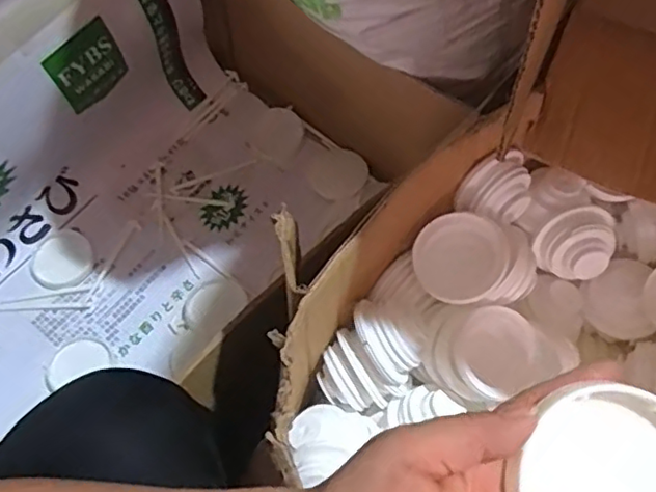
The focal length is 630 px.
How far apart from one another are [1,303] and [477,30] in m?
0.65

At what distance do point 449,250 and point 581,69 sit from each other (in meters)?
0.17

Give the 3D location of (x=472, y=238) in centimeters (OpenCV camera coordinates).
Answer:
(11.6, -0.6, 50.3)

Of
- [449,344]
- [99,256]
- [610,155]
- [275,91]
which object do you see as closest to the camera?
[610,155]

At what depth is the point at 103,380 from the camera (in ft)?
1.32

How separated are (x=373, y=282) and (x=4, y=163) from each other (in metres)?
0.45

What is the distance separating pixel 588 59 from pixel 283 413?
34.8 cm

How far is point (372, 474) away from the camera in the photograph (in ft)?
0.78

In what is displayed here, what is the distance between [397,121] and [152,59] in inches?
14.80

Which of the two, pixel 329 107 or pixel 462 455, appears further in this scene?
pixel 329 107

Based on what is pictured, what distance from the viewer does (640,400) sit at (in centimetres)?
25.8

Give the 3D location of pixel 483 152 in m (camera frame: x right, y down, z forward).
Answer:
(0.127, -0.077, 0.514)

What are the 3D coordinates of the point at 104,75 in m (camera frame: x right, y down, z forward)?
(-0.261, -0.200, 0.735)

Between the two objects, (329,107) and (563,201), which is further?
(329,107)

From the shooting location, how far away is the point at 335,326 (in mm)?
515

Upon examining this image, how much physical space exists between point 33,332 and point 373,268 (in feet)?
1.62

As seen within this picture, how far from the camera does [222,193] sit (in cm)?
84.6

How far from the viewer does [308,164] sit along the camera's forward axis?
86.6 cm

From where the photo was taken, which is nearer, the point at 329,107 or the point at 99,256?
the point at 99,256

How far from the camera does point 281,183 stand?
33.58 inches

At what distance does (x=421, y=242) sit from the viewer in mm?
511

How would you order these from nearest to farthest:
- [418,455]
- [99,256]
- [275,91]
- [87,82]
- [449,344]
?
[418,455] < [449,344] < [87,82] < [99,256] < [275,91]

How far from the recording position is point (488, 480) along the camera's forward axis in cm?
25.1
